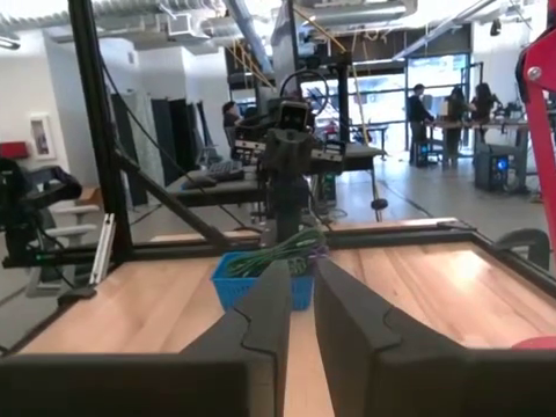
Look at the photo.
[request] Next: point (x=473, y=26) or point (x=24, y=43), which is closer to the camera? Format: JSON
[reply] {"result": "point (x=24, y=43)"}
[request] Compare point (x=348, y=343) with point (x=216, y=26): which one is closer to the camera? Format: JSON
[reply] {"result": "point (x=348, y=343)"}
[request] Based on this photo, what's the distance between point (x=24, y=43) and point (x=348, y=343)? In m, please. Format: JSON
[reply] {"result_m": 5.32}
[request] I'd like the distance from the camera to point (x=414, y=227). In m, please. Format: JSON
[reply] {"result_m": 0.83}
